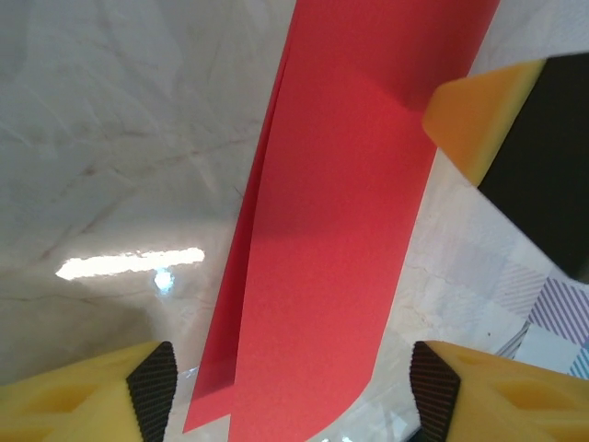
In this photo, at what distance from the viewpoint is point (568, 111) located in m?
0.087

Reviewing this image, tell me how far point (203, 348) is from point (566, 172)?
109 mm

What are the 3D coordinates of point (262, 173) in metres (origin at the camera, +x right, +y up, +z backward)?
(-0.007, 0.013, -0.099)

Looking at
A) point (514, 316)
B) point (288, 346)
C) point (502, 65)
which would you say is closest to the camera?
point (288, 346)

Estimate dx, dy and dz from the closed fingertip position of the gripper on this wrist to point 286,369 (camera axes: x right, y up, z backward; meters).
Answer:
(-0.002, -0.023, -0.050)

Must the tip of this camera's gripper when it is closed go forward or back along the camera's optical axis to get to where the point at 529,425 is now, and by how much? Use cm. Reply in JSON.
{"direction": "back", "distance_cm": 3.8}

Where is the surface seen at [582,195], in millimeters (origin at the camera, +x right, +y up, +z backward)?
(72, 6, -87)

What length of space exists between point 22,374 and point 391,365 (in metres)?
0.202

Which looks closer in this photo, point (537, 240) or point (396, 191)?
point (537, 240)

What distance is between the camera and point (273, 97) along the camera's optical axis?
9.2cm

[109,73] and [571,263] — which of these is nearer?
[109,73]

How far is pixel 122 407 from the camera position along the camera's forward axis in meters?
0.066

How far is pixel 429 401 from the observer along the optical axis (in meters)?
0.083

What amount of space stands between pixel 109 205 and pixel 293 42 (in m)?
0.058

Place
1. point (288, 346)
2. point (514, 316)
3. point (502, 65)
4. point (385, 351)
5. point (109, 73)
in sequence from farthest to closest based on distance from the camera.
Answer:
point (514, 316) → point (385, 351) → point (502, 65) → point (288, 346) → point (109, 73)

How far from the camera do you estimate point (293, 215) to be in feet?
0.370

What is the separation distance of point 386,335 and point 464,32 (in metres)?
0.151

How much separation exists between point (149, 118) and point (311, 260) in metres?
0.073

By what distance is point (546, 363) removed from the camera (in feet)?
1.992

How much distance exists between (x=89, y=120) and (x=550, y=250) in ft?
0.364

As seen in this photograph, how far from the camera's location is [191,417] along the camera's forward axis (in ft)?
0.385

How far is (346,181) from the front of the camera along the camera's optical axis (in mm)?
124

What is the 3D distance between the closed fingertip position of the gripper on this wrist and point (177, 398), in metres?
0.043

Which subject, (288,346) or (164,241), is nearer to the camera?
(164,241)

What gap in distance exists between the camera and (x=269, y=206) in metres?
0.105

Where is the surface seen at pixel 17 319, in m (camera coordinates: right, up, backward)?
(-0.054, -0.019, -0.071)

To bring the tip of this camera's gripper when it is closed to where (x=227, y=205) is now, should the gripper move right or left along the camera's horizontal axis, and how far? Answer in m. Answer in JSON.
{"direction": "left", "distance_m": 0.017}
